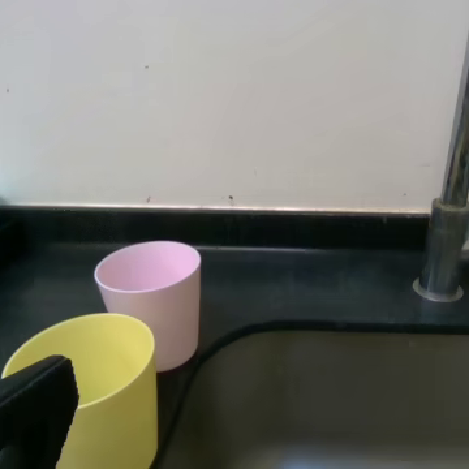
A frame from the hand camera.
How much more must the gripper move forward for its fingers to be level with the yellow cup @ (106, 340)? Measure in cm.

12.9 cm.

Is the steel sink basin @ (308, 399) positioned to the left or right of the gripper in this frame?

Right.

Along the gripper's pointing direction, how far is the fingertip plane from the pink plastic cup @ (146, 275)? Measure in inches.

8.5 in.

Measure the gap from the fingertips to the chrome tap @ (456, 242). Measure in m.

0.341 m.

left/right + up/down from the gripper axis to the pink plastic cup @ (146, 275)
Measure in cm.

11.3 cm left, 11.2 cm down.

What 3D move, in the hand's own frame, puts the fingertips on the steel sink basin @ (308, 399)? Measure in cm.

1.7 cm right, 19.0 cm down, 16.3 cm forward.

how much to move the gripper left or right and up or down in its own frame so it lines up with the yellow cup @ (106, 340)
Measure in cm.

11.1 cm left, 10.3 cm down.

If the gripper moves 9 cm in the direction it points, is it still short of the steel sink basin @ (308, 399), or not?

Yes.

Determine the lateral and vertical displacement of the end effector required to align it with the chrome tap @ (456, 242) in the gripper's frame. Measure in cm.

15.7 cm right, 11.5 cm down.

